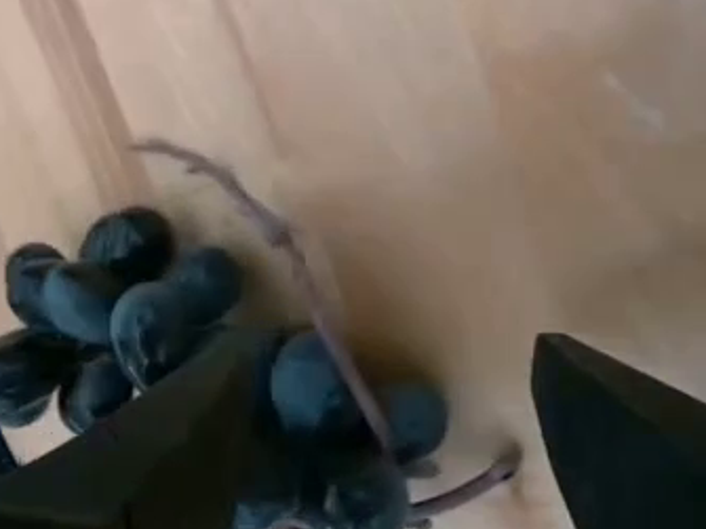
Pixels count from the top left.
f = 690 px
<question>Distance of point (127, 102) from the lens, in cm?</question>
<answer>16.5 cm</answer>
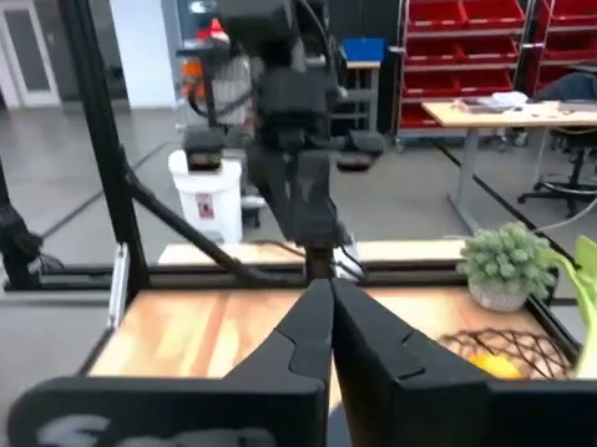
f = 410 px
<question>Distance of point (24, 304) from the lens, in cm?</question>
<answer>218.0 cm</answer>
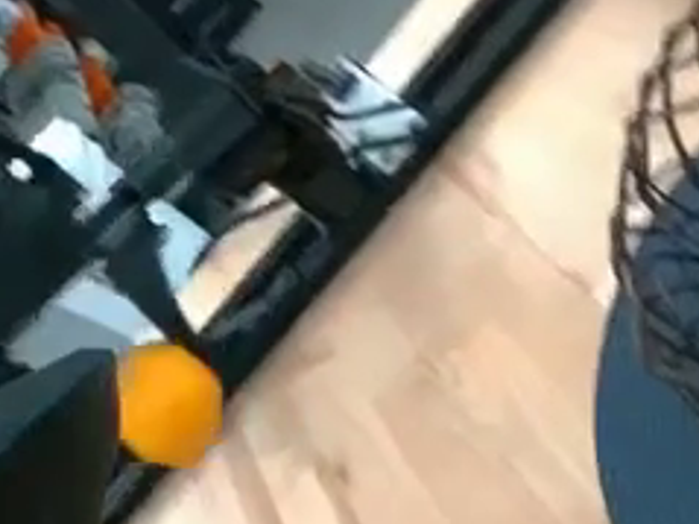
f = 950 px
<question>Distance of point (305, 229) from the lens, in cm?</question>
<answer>73.5 cm</answer>
